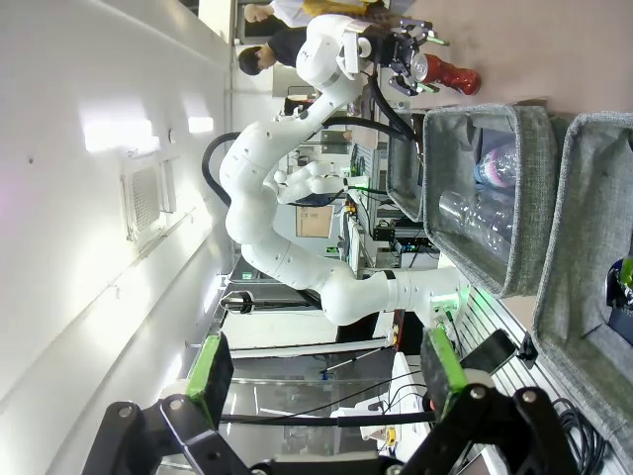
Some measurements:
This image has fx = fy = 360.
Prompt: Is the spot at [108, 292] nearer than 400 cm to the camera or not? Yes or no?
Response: yes

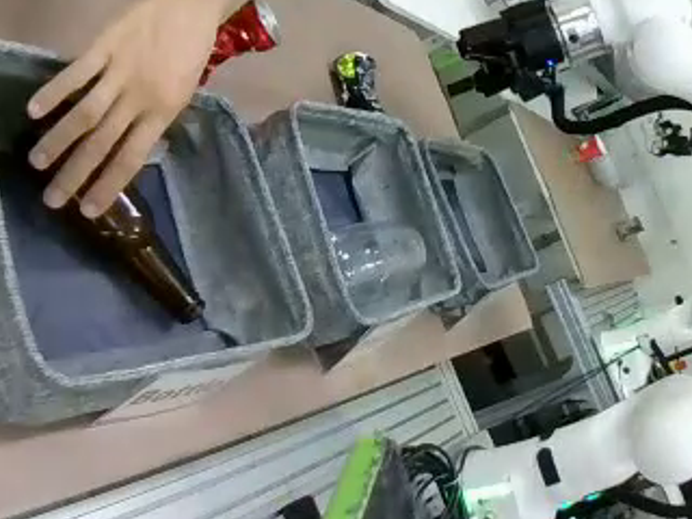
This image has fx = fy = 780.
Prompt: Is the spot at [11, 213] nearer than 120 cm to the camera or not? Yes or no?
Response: yes

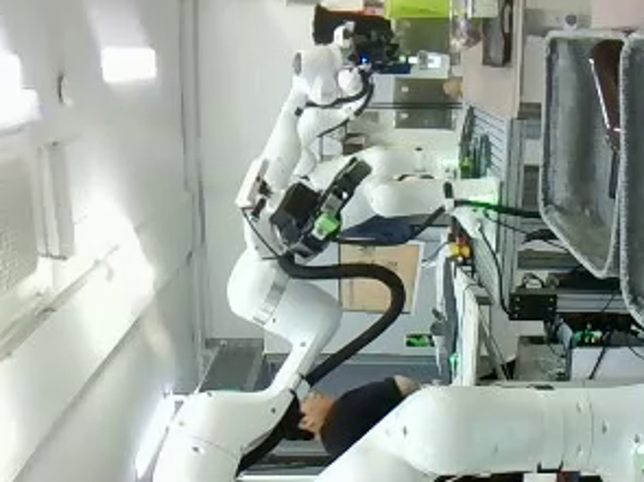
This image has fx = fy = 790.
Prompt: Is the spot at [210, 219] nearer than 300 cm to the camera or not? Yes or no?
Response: no

